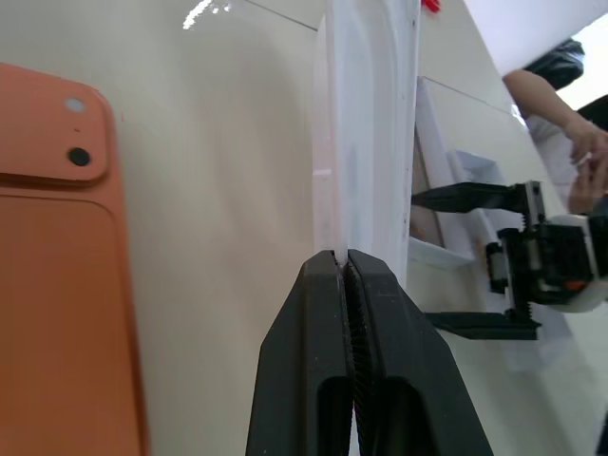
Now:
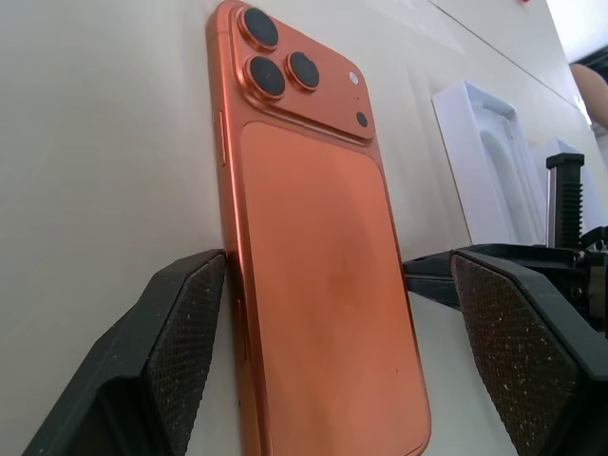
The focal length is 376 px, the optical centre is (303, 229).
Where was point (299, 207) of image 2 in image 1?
out of view
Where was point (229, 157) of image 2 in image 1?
out of view
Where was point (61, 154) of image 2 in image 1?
out of view
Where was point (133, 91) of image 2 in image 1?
out of view
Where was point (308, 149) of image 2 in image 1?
out of view
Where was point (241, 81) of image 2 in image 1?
out of view
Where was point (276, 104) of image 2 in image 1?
out of view
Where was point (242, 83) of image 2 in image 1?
out of view
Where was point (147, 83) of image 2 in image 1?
out of view
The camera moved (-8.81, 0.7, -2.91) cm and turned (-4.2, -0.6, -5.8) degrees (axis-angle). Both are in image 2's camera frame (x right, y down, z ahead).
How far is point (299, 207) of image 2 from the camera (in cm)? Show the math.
Same point in image 1: out of view, so can't triangulate
Depth by eye: about 11.9 cm
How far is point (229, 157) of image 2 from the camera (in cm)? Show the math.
Same point in image 1: out of view, so can't triangulate
Depth by eye: about 10.8 cm
